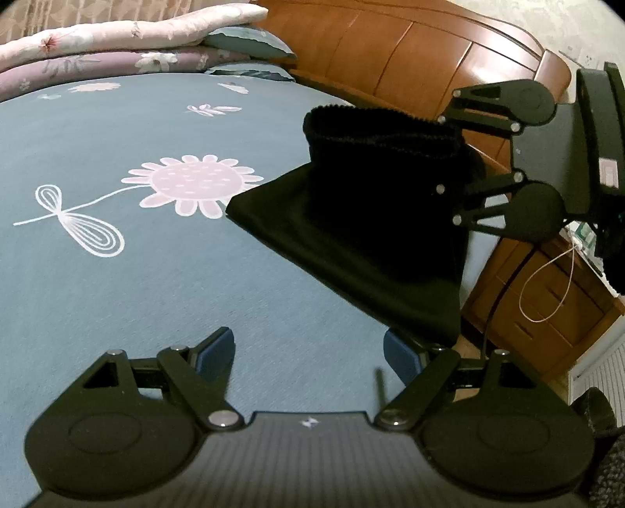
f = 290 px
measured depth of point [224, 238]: 21.7 centimetres.
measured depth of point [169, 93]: 52.8 centimetres.
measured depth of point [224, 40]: 83.0 centimetres.
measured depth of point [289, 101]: 72.7 centimetres.
